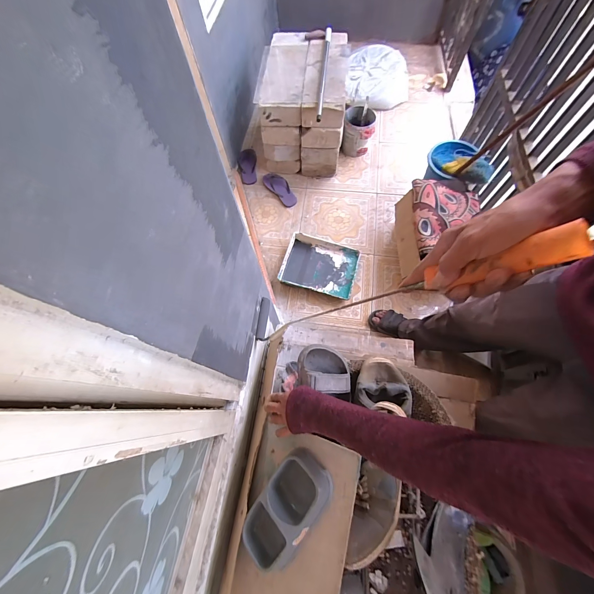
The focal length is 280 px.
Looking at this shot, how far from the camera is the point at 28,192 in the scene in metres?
0.137

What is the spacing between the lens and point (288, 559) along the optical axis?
0.494 metres

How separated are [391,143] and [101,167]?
6.362 feet

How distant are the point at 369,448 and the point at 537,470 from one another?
0.588 ft

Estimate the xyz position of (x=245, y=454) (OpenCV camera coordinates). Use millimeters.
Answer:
(-129, 396, 702)

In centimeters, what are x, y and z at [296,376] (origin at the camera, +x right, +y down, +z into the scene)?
(-0.2, 19.4, 68.0)

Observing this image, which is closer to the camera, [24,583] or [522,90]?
[24,583]

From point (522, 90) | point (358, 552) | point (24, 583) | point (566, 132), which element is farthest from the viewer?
point (522, 90)

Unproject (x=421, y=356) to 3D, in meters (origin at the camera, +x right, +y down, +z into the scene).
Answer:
(0.552, 0.262, 1.235)

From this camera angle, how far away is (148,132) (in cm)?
21.8

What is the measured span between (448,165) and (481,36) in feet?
4.333

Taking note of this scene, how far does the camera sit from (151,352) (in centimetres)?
27.0

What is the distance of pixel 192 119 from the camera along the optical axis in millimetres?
277

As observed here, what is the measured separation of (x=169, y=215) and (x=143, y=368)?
0.478 feet

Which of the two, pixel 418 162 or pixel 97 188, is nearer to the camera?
pixel 97 188

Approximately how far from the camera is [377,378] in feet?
2.072

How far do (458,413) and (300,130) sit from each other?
4.513 feet

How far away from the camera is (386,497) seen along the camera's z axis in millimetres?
496

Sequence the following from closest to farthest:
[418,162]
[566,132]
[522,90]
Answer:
[566,132], [522,90], [418,162]

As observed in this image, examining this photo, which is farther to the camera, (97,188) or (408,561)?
(408,561)

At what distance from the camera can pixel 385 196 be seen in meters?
1.581

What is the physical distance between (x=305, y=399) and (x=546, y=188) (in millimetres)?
432

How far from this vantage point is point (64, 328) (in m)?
0.176
